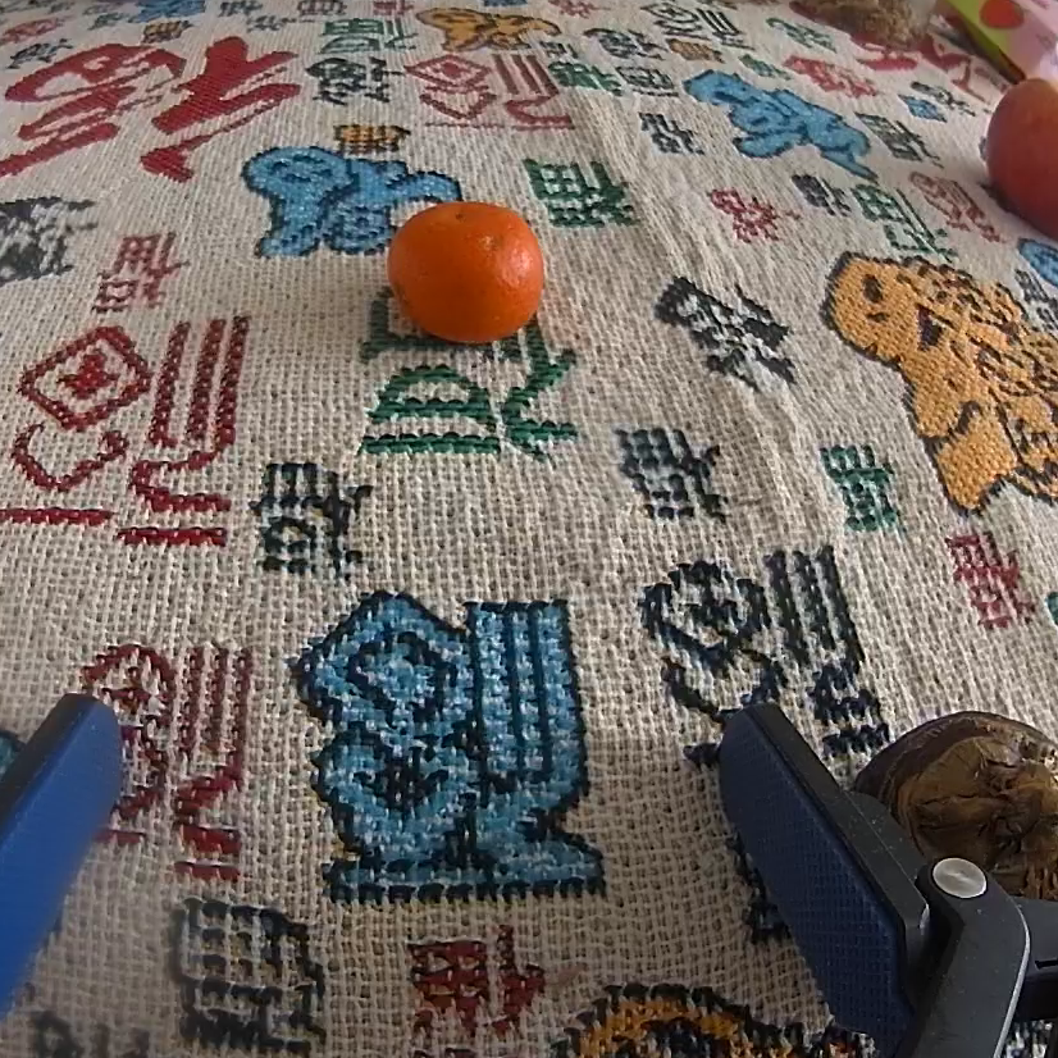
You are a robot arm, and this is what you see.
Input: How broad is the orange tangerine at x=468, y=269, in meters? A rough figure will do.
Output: 0.03 m
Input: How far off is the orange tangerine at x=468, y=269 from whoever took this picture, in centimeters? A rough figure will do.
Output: 15 cm
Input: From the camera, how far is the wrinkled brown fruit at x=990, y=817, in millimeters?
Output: 78 mm
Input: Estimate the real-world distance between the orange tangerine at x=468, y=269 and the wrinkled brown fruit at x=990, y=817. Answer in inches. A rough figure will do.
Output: 5 in
